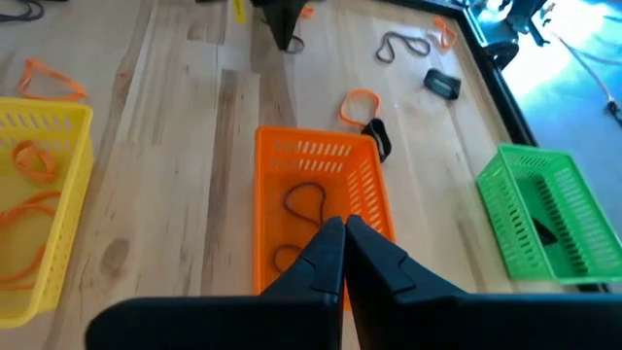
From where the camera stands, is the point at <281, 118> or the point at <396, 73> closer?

The point at <281, 118> is closest.

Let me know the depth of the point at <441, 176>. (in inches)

About 15.0 inches.

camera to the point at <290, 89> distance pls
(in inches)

It's about 15.0 inches away.

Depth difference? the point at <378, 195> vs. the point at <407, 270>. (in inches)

8.3 inches.

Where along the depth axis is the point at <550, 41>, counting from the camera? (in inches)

It's roughly 104.8 inches from the lens.

